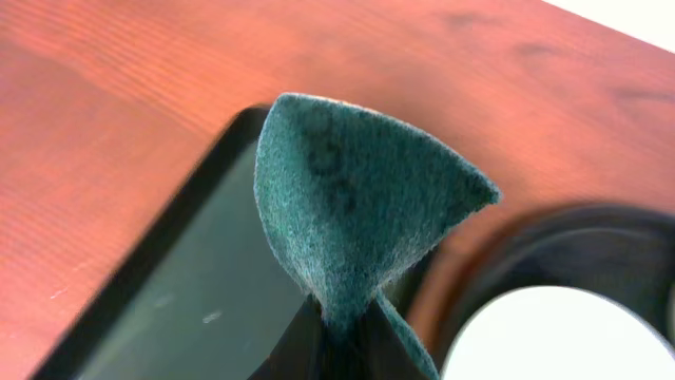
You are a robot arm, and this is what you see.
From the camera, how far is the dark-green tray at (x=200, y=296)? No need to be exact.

26 centimeters

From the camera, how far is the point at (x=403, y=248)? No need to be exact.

8 centimeters

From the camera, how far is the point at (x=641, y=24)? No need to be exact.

39 centimeters

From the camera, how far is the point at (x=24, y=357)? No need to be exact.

23 centimeters

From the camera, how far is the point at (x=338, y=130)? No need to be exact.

8 centimeters

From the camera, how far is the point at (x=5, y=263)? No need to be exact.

25 centimeters

